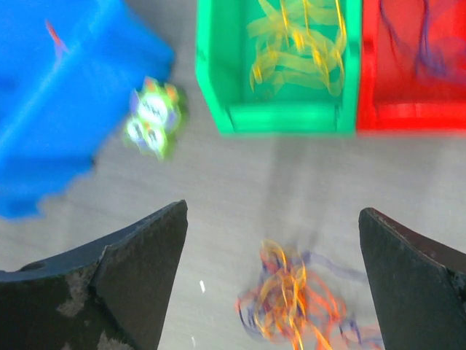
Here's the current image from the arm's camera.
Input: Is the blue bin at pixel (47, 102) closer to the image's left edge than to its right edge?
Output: Yes
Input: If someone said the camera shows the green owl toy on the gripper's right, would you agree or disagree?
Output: Disagree
